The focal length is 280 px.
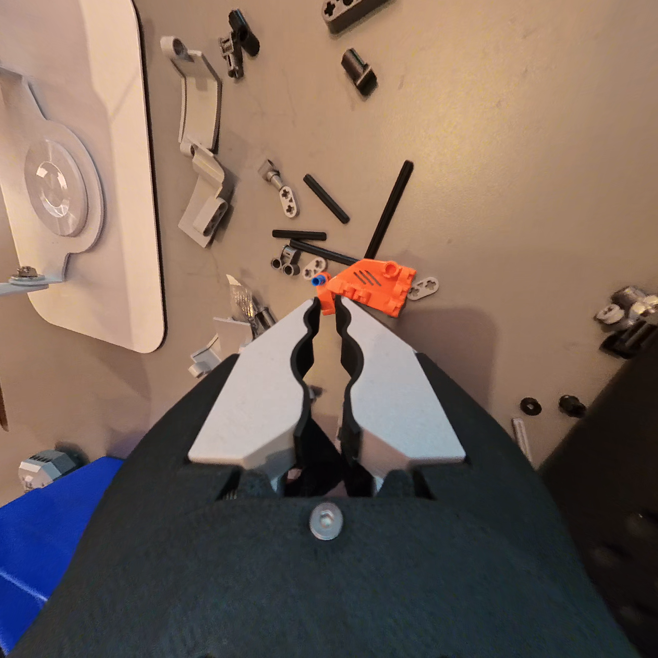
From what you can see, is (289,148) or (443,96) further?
(289,148)

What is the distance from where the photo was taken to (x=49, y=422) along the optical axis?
31.8 centimetres

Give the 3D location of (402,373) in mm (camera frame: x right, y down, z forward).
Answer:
(23, 14, 87)

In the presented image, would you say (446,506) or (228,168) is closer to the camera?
(446,506)

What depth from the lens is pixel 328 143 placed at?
0.135 metres

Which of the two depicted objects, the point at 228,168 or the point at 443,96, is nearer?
the point at 443,96

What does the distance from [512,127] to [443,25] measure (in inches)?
1.91

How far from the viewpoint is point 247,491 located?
0.056 metres

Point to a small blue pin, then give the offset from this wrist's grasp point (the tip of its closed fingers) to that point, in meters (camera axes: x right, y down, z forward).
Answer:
[318,280], offset (-0.006, -0.011, -0.003)

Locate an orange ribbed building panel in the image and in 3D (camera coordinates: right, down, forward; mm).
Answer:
(374, 284), at (23, -22, 140)

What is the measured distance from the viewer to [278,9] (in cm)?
12.7

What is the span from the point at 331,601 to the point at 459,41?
0.573ft

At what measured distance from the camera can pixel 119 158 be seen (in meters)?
0.178

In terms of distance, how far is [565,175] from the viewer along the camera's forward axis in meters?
0.108

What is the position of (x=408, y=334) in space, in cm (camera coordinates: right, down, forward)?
(4.2, 0.3, 14.6)

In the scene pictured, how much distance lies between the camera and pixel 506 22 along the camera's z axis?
0.336 ft

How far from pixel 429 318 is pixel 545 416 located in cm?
7.2

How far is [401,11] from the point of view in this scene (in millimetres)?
112

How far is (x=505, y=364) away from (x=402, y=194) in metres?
0.095
